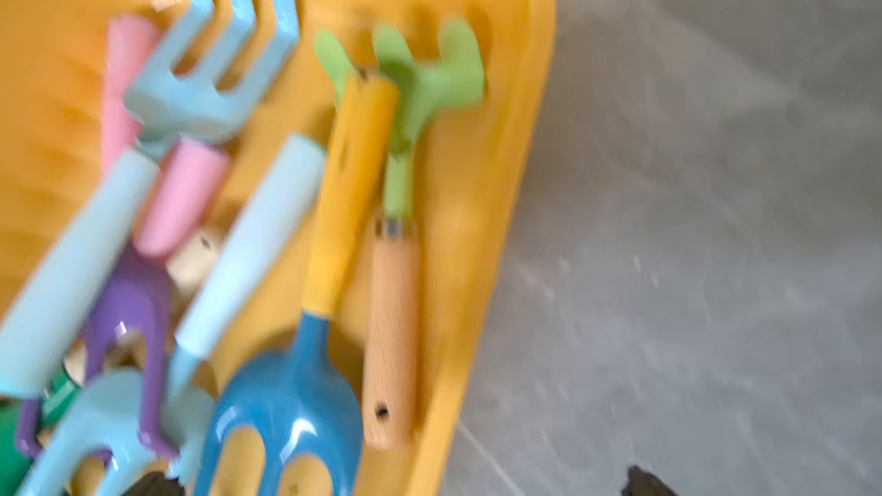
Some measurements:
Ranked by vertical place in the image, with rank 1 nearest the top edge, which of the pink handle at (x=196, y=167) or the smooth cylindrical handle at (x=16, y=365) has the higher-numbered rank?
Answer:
The smooth cylindrical handle
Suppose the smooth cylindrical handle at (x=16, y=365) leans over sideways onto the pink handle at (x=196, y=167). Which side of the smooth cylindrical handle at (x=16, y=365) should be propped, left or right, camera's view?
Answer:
Right
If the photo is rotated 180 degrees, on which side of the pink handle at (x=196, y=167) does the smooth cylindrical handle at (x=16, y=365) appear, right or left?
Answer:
Right
